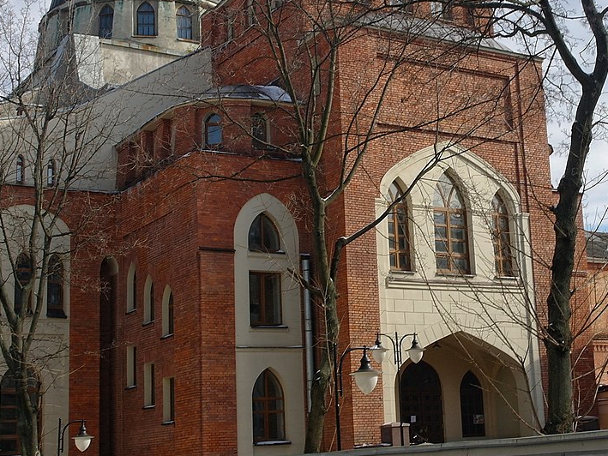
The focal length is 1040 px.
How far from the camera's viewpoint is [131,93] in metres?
31.9

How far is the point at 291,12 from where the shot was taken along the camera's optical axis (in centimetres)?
2038

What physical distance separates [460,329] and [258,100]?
7357mm

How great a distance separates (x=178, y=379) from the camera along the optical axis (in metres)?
23.7

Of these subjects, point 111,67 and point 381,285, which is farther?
point 111,67

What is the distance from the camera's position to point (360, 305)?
23261 millimetres

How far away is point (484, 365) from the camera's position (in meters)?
26.7

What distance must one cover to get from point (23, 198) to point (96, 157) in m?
3.63

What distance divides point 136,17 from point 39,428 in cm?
1955

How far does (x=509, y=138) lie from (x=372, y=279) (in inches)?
239

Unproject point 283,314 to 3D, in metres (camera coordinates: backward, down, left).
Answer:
(-24.45, 2.02, 0.48)

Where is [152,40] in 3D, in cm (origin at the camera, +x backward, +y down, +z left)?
(-4069, -736, 595)

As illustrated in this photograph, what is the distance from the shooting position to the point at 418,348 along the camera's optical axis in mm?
19955

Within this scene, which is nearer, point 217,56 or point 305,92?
point 305,92

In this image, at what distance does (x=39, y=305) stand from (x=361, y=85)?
346 inches

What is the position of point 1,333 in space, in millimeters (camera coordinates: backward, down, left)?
(-22853, 2288, 6602)

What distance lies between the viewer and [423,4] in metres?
12.7

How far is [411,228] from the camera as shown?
24.6m

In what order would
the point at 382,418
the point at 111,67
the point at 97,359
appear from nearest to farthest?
the point at 382,418
the point at 97,359
the point at 111,67

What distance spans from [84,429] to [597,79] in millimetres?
16214

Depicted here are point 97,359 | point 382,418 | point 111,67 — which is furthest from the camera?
point 111,67

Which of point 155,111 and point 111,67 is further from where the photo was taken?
point 111,67

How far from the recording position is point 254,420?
23485 millimetres
